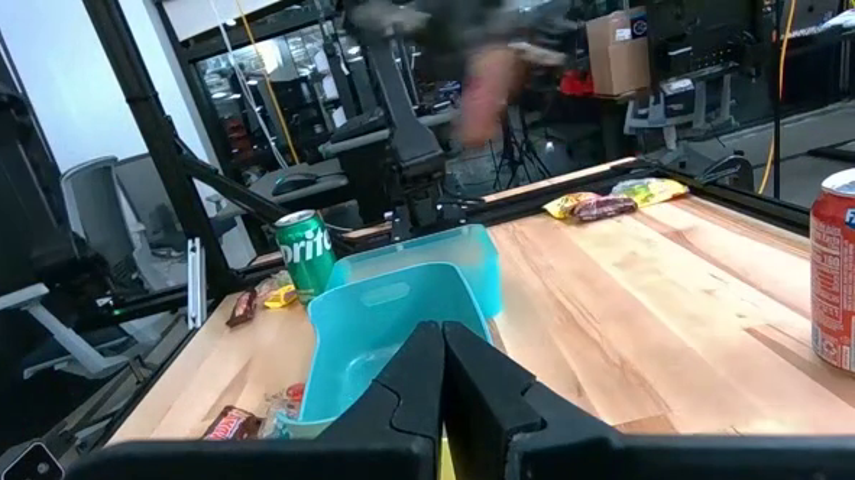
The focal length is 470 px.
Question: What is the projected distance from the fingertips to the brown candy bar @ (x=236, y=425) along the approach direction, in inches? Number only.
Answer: 9.6

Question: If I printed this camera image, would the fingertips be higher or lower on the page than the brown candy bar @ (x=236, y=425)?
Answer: Higher.

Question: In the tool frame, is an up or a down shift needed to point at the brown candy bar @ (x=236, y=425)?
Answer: down

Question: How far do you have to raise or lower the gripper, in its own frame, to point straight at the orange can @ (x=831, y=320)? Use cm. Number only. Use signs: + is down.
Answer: 8.1

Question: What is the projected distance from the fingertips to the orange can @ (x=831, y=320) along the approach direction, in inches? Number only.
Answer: 6.4

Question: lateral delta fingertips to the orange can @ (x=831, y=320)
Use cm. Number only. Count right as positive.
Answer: 25.7

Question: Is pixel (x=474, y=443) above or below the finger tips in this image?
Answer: Below.

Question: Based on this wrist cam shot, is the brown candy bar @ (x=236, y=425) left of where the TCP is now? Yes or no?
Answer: Yes.

